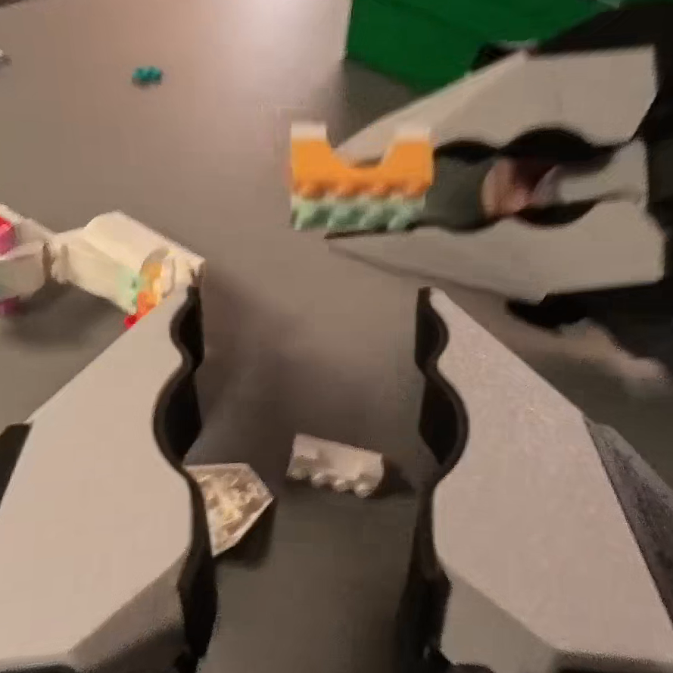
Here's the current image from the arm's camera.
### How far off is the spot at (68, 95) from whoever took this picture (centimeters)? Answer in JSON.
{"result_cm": 34.7}

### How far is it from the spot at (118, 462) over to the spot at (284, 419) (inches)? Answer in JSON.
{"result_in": 5.8}

